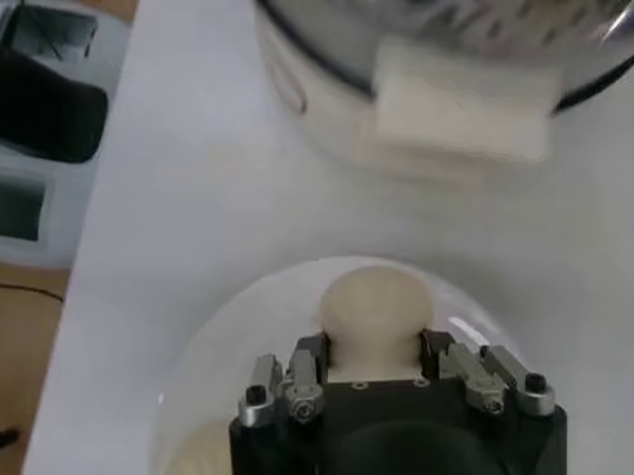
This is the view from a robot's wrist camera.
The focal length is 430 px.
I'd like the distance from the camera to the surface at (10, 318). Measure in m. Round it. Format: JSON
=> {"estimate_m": 1.04}
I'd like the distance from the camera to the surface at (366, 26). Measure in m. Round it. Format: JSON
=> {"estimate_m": 0.19}
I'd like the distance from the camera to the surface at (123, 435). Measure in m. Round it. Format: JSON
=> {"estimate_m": 0.34}
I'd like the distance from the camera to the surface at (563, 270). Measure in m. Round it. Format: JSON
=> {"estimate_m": 0.37}
